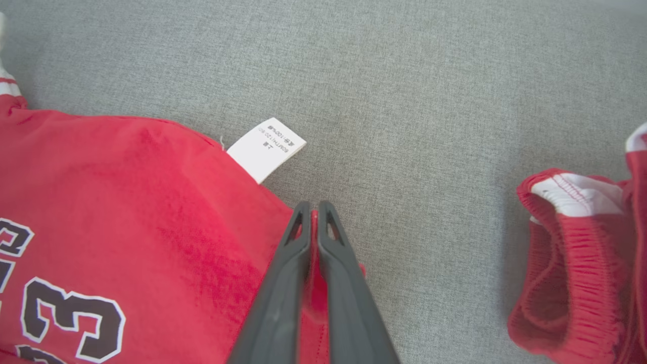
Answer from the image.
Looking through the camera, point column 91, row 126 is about 6.4 inches away.
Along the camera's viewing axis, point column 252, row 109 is 6.7 inches out.
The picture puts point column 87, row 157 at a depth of 6.2 inches.
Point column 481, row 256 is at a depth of 6.2 inches.
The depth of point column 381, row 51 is 7.1 inches.
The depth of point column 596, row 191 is 4.6 inches.
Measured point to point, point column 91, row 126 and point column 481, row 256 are 10.7 inches apart.
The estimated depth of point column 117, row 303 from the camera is 6.0 inches.
